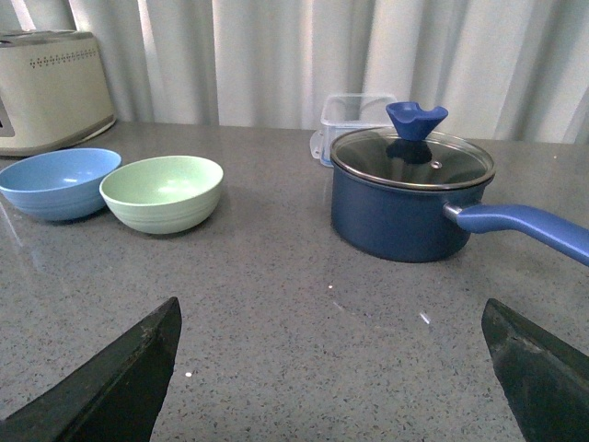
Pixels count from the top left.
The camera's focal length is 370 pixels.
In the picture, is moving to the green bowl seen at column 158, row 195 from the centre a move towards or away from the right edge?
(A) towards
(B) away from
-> B
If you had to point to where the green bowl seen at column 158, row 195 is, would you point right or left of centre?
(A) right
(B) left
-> B
